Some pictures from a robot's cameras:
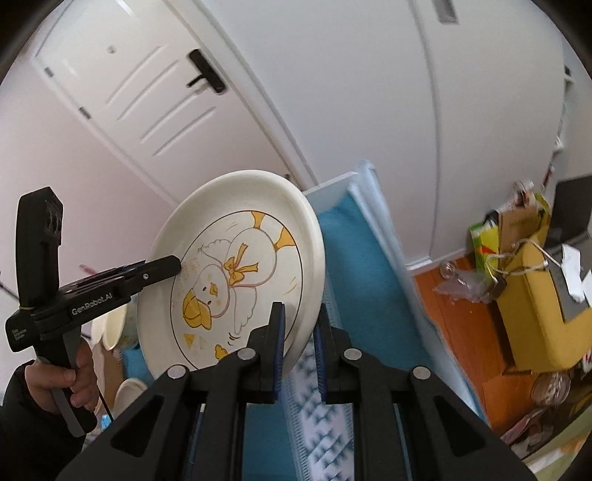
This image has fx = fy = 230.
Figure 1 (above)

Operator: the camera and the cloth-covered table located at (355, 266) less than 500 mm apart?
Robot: yes
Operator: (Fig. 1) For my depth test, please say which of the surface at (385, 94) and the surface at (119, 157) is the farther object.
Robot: surface at (119, 157)
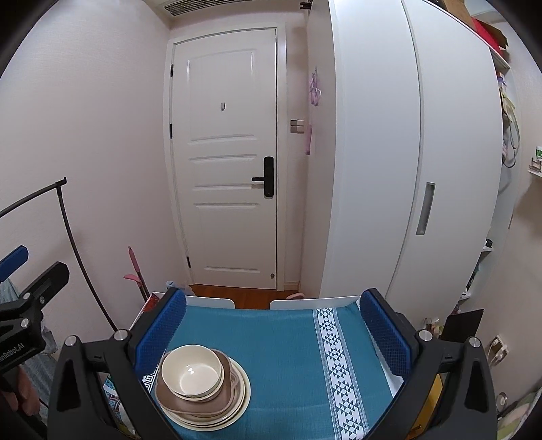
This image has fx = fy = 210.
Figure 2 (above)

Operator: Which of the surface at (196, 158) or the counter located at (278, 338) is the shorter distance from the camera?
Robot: counter located at (278, 338)
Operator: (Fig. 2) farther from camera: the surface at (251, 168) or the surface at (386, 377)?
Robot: surface at (251, 168)
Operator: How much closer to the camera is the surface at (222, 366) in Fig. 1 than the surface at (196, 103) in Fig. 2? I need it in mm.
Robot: 1109
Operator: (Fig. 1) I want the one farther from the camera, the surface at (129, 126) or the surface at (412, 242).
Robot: surface at (129, 126)
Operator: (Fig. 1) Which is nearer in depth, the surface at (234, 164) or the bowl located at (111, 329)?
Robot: bowl located at (111, 329)
